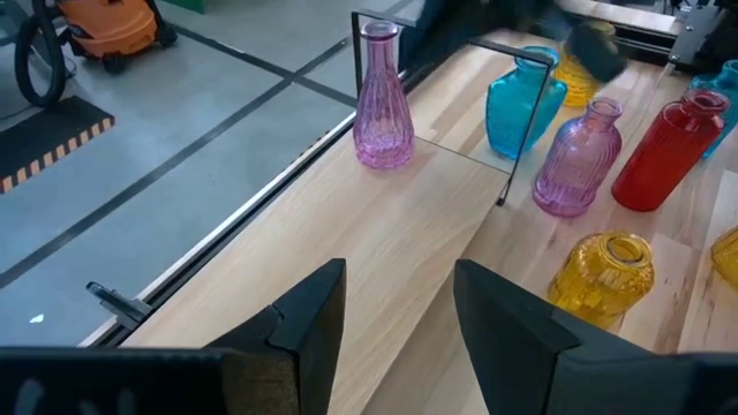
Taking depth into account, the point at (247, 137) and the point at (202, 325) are 5.5 feet apart.
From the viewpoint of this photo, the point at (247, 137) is 6.1 feet away.
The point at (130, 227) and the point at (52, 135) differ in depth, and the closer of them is the point at (130, 227).
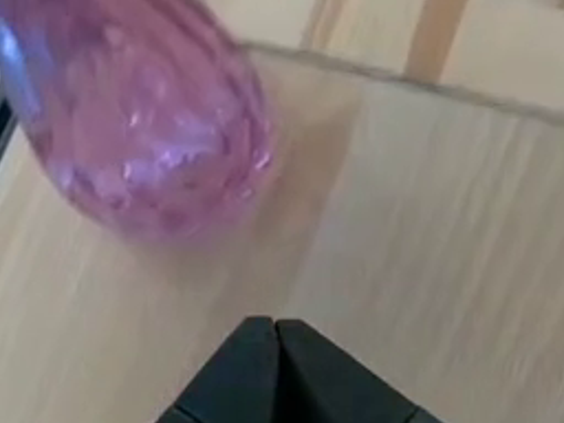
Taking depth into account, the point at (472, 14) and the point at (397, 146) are 0.3 feet apart.
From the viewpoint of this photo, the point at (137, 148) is 0.6 feet away.
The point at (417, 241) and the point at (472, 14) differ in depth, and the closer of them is the point at (417, 241).
